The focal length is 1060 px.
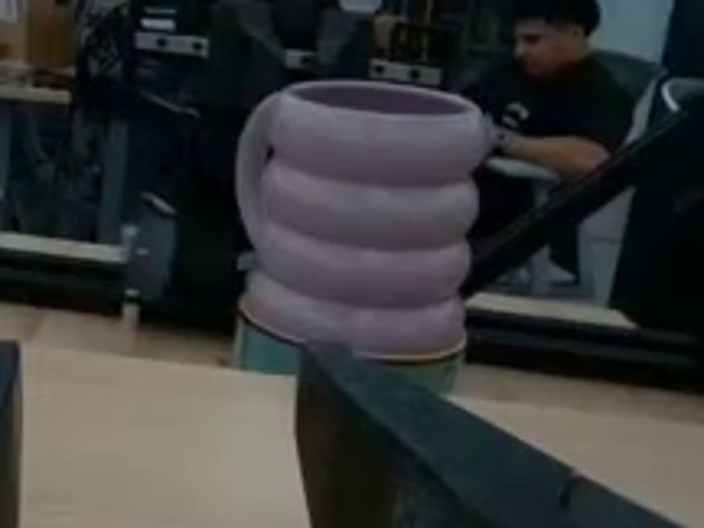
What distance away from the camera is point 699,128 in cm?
83.5

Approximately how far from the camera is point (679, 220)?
0.939 meters

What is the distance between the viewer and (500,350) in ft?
2.855

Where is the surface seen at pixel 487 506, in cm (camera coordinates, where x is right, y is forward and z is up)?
(0.8, 7.6, -1.6)

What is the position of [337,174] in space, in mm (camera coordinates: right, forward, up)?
(-7, 426, 35)

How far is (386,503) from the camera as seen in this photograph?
8.9 cm

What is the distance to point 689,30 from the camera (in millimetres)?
5158

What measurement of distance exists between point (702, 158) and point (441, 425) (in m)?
0.844

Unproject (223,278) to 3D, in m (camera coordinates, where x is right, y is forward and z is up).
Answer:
(-0.096, 0.783, -0.011)

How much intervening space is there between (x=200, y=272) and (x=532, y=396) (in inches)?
9.80

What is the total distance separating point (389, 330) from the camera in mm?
434

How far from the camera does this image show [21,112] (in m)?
3.339

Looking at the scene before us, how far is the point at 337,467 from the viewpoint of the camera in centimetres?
9.9

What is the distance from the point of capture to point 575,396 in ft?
2.667
